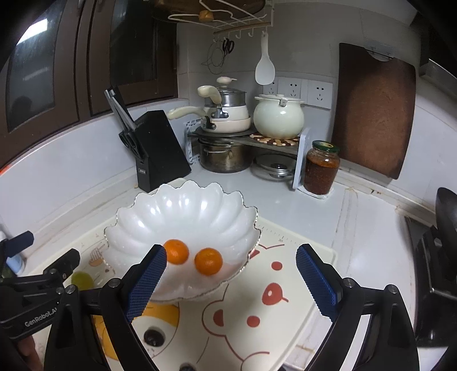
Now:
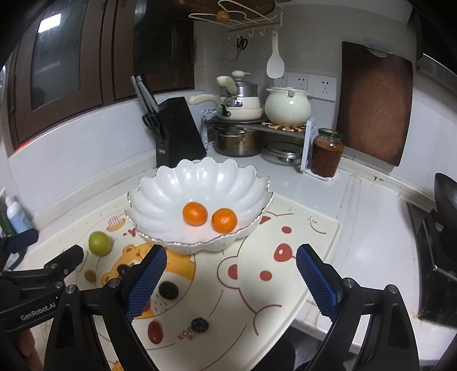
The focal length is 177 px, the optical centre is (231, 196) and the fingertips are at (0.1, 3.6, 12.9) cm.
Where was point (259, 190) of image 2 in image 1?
[246, 222]
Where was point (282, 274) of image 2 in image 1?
[271, 318]
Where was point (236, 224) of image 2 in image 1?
[221, 265]
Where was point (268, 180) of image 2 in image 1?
[255, 212]
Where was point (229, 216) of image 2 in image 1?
[214, 259]
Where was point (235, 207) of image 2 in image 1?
[221, 240]
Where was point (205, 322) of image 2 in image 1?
[193, 369]
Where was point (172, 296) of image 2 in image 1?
[158, 344]
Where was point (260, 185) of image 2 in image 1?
[247, 217]
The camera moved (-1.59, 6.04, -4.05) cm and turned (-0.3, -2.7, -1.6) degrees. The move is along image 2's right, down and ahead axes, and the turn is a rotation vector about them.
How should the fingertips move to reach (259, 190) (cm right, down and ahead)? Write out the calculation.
In image 1: (246, 222)
Lens distortion: small
Without the rotation = (246, 222) rotated by (0.3, 2.7, 1.6) degrees = (254, 222)
Disparity in y = 222 − 190 = 32 px
Pixels from centre = 222 − 196 = 26 px
Depth = (focal length × move down − pixels from centre × move ahead) / disparity = (177 × 6.04 − 26 × (-4.05)) / 32 = (1069.08 − (-105.3)) / 32 = 1174.38 / 32 = 36.7 cm
Right of the camera = (x − centre x) × depth / focal length = (259 − 231) × 36.7 / 177 = 5.8 cm
Down from the camera = (y − centre y) × depth / focal length = (190 − 196) × 36.7 / 177 = -1.2 cm
Offset = (right, down, depth) − fingertips = (5.8, -1.2, 36.7) − (0.1, 3.6, 12.9) = (5.7, -4.8, 23.8) cm
Is that point where the fingertips would close? no
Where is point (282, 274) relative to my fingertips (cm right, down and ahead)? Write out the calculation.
In image 1: (271, 318)
Lens distortion: too large to triangulate
Depth ≈ 25.0 cm
Right of the camera ≈ 8.1 cm
Down from the camera ≈ 12.2 cm
Offset = (right, down, depth) − fingertips = (8.1, 12.2, 25.0) − (0.1, 3.6, 12.9) = (8.0, 8.6, 12.1) cm
Is that point where the fingertips would close? no
